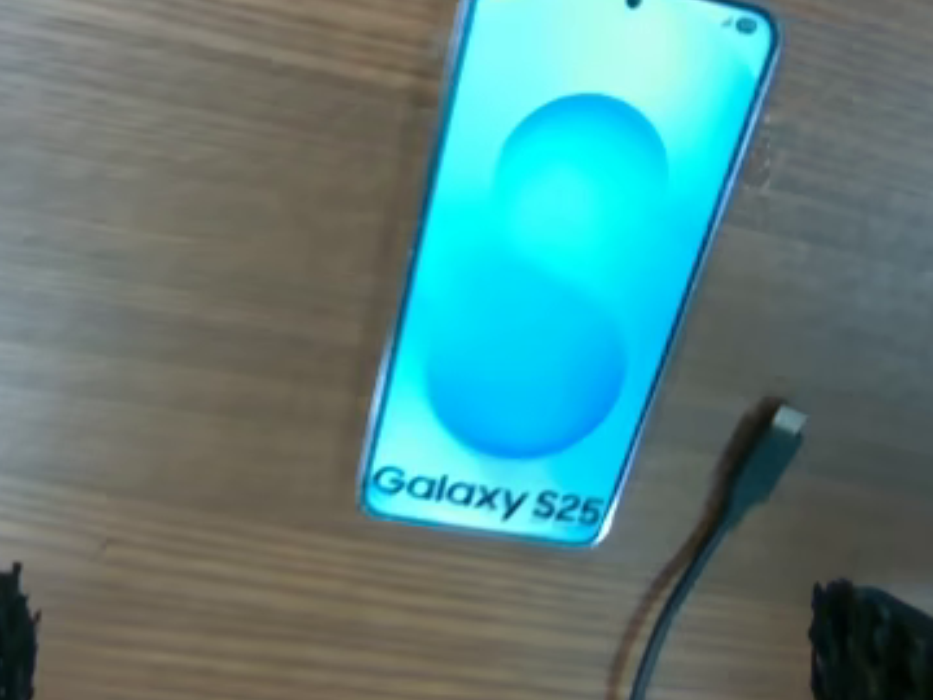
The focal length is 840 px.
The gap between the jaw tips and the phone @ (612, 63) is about 13.1 cm.
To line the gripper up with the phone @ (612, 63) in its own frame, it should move 3.8 cm to the right and 4.3 cm up.
